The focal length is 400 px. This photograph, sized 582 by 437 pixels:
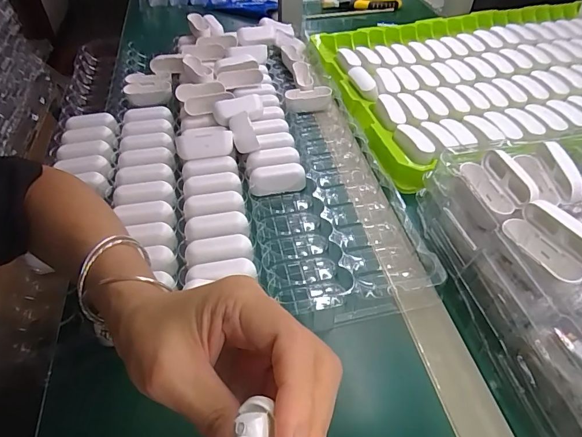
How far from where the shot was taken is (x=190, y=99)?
1.701 feet

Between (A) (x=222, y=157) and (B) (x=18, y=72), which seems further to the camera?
(B) (x=18, y=72)

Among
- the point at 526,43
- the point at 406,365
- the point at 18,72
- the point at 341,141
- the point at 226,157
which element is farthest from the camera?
the point at 18,72

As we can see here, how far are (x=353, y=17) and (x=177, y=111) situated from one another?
0.488 meters

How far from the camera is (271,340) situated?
0.535ft

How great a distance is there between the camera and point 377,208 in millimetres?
438

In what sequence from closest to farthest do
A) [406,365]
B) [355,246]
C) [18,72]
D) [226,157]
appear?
1. [406,365]
2. [355,246]
3. [226,157]
4. [18,72]

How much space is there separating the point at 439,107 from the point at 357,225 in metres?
0.223

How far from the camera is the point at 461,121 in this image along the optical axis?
1.696ft

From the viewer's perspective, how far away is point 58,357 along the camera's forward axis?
310 mm

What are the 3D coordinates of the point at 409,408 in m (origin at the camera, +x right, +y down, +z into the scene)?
(0.093, 0.149, 0.315)

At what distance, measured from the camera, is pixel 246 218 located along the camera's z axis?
40.6cm

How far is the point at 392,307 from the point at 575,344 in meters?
0.131

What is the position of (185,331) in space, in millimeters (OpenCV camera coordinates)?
(-49, 52, 183)

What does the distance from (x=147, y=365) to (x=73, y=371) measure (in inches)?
7.14

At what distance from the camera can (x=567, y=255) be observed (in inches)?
11.86

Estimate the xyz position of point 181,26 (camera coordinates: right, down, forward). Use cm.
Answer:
(-22.7, -39.7, 81.4)

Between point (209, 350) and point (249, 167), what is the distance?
30.2cm

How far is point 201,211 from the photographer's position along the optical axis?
406 millimetres

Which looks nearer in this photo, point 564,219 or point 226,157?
point 564,219

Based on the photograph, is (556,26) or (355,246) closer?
(355,246)

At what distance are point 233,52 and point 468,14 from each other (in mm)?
456

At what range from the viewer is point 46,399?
11.67 inches
